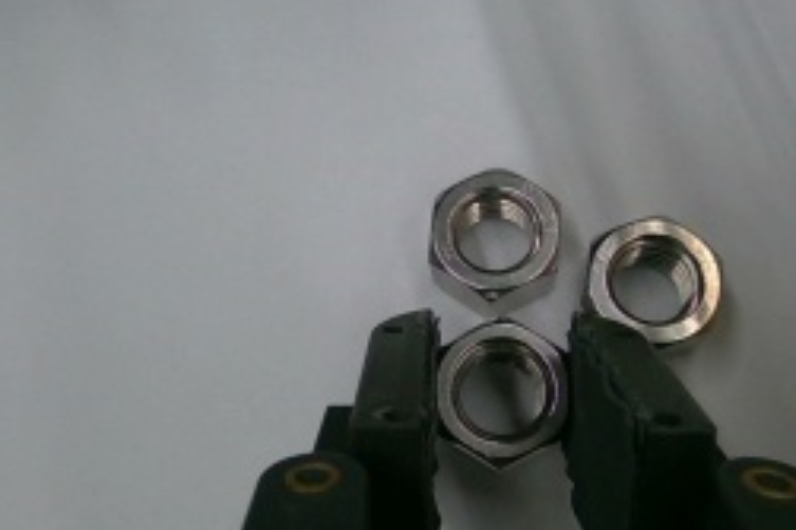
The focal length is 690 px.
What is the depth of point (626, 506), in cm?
6.9
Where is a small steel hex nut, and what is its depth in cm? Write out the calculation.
Location: (651, 242)
Edge pixels: (590, 247), (716, 307)
Apparent size = sqrt((716 - 590)^2 + (307 - 247)^2) = 140 px
Physical size: about 2.3 cm
Depth = focal length * physical size / apparent size = 690 * 2.3 / 140 = 11.3 cm
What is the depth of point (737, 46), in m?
0.134
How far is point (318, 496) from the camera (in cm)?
6.4
